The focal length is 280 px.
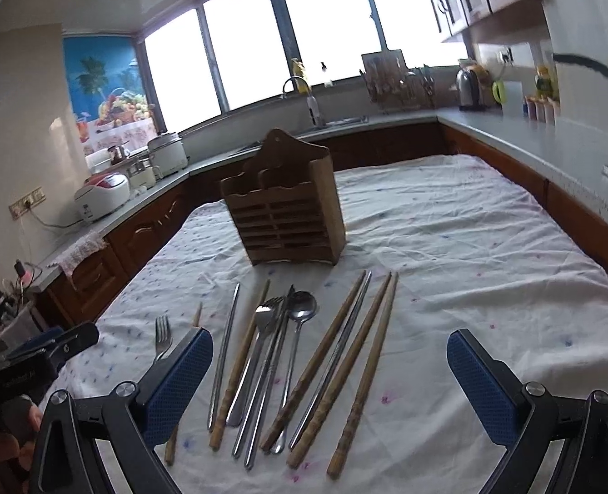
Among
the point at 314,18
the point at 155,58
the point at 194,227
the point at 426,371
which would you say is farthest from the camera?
the point at 155,58

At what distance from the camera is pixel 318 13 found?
5.039 ft

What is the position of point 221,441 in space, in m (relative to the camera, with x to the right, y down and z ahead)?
(-0.074, 0.163, 0.187)

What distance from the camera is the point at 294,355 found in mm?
257

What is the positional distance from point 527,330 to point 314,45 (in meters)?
2.162

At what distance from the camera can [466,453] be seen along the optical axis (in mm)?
124

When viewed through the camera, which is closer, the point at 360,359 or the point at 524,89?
the point at 360,359

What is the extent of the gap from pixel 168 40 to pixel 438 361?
2829 mm

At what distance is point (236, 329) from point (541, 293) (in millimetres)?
342

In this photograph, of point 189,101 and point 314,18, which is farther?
point 189,101

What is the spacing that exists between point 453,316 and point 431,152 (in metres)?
1.244

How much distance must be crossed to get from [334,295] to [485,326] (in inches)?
6.77

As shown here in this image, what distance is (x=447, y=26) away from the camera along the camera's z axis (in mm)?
1101

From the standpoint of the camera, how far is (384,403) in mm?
185

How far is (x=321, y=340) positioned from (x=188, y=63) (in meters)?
2.529

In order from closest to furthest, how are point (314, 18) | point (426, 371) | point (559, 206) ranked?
1. point (426, 371)
2. point (559, 206)
3. point (314, 18)

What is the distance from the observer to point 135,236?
3.793 ft

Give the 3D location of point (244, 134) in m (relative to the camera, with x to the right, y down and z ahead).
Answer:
(-0.470, -0.855, 1.994)

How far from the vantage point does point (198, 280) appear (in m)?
0.436

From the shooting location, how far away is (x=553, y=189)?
0.358m

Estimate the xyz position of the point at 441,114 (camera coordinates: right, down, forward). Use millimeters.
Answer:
(648, -645, 1125)

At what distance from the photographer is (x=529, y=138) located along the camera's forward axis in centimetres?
51.4

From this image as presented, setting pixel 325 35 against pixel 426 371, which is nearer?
pixel 426 371
